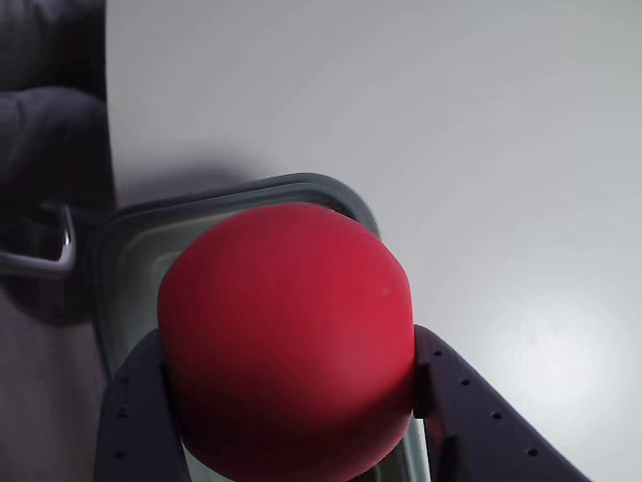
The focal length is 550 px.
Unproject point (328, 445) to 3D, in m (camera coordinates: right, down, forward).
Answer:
(-0.007, 0.042, 0.105)

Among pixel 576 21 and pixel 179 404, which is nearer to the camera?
pixel 179 404

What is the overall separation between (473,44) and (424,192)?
0.09m

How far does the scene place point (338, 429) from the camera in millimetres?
105

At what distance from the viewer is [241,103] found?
273 millimetres

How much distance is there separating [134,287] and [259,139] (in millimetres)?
98

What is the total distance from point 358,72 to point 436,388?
8.28 inches

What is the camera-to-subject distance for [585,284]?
269 mm

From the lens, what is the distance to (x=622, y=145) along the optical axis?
0.28 m

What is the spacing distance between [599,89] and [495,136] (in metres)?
0.08

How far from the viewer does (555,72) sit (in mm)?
290

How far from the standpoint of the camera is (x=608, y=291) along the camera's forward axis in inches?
10.57

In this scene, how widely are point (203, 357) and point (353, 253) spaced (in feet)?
0.13

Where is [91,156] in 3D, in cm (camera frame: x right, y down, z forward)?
(-31.2, -9.4, 56.1)

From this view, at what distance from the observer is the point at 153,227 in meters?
0.21

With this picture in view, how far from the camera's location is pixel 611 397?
0.26 metres

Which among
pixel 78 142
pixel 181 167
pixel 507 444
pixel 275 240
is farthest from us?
pixel 78 142

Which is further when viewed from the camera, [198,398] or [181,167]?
[181,167]

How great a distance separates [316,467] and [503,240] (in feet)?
0.63

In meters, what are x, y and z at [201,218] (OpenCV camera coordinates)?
(-0.064, -0.008, 0.214)

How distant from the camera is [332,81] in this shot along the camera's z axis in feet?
0.91

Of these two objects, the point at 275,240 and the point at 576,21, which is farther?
the point at 576,21

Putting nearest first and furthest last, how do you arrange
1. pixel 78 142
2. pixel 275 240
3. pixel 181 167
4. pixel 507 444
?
1. pixel 507 444
2. pixel 275 240
3. pixel 181 167
4. pixel 78 142
